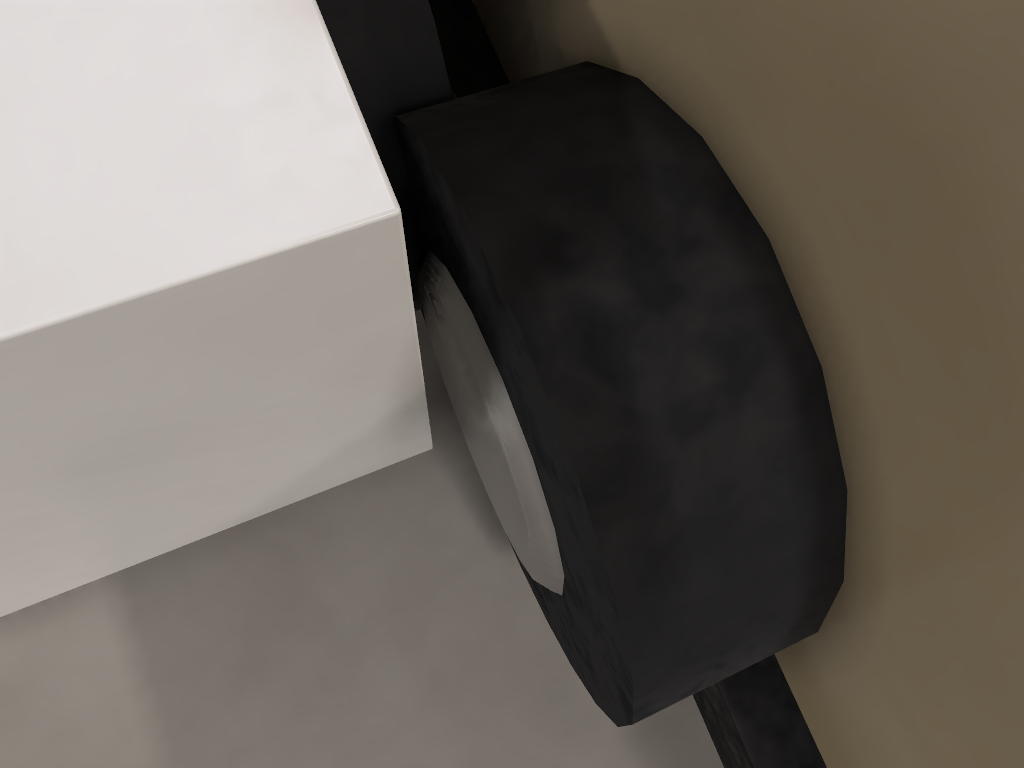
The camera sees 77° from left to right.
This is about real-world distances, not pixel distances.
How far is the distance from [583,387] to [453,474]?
65.8cm

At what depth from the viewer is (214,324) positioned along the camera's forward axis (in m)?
0.237

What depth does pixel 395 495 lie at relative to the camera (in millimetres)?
1022

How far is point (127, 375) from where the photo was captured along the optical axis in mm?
249

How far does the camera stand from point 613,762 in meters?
0.961

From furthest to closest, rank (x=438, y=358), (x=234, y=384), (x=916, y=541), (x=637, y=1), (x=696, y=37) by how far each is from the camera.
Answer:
(x=438, y=358) > (x=637, y=1) > (x=696, y=37) > (x=916, y=541) > (x=234, y=384)

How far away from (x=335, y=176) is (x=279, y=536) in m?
0.883

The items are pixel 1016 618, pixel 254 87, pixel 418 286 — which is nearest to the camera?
pixel 254 87

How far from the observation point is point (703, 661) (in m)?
0.502

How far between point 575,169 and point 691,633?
344 mm

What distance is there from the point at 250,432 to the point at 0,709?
864 mm

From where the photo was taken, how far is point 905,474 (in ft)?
1.312

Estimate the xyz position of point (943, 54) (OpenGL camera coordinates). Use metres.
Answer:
(0.189, 0.144, -0.284)

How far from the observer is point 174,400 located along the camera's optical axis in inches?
11.49

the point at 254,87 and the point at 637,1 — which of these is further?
the point at 637,1

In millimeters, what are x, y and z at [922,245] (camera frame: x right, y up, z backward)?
(208, 70, -329)

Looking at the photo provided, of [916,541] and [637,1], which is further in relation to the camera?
[637,1]

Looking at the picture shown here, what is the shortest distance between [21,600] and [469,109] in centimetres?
61.7

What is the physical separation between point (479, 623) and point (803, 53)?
86.1cm

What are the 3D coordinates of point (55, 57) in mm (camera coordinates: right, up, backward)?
(-151, 108, -215)

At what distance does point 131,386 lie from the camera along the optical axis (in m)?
0.259

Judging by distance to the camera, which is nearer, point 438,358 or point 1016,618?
point 1016,618

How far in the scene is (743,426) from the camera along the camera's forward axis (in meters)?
0.431
